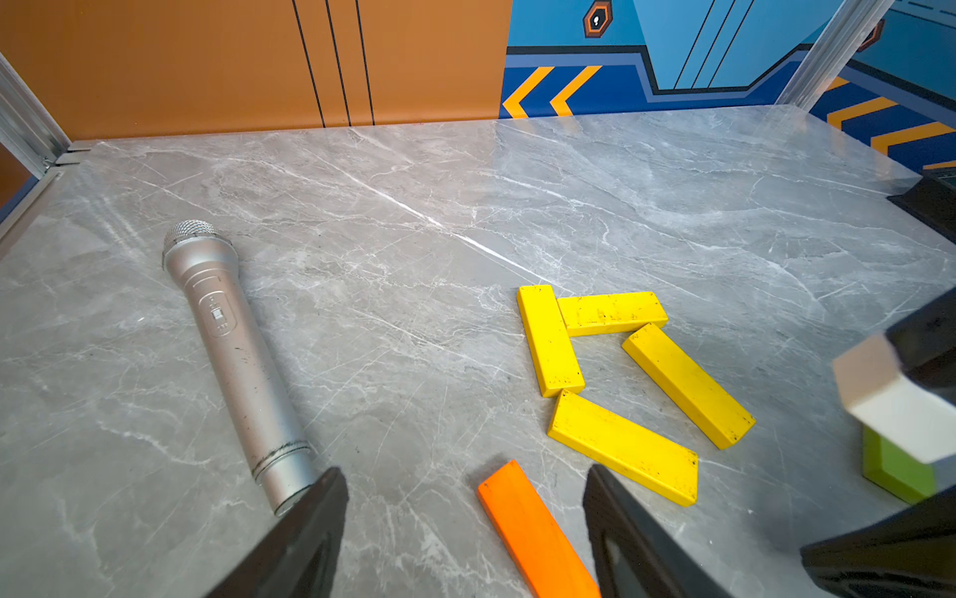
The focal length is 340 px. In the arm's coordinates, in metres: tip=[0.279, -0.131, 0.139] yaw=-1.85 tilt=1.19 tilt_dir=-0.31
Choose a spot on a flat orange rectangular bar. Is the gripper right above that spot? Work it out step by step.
Flat orange rectangular bar: pixel (536, 534)
Going straight down, the gripper lands at: (448, 545)
Gap right in the picture ~ 0.050 m
Gap up in the picture ~ 0.005 m
Picture right, in the arm's axes = (cos(yaw), sin(yaw)) = (cos(-1.85), sin(-1.85)) = (-0.276, -0.961)
Picture up, in the arm's axes = (-sin(yaw), cos(yaw)) = (0.961, -0.276)
Move = gap right * picture right + gap up * picture up = 0.050 * (-0.276, -0.961) + 0.005 * (0.961, -0.276) = (-0.009, -0.049) m
New position = tip + move = (0.279, -0.131) + (-0.009, -0.049) = (0.270, -0.180) m
Length of the move = sqrt((-0.009)**2 + (-0.049)**2) = 0.050 m
Lined up (within 0.02 m)? 0.050 >= 0.02, so no
